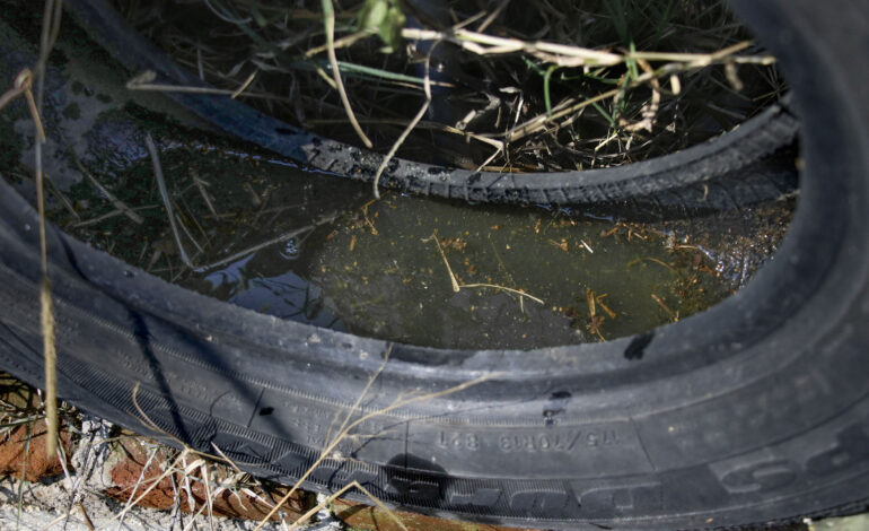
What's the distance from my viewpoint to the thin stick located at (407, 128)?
45.3 centimeters
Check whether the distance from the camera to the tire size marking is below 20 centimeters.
no
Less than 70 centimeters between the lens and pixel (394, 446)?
yes
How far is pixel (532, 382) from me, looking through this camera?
37.7 centimeters
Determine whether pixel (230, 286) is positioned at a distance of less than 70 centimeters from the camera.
yes
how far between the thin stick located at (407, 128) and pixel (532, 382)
15.1 centimeters
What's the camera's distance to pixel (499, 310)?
47.0 centimeters
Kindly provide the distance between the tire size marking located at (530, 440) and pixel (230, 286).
19.2 centimeters
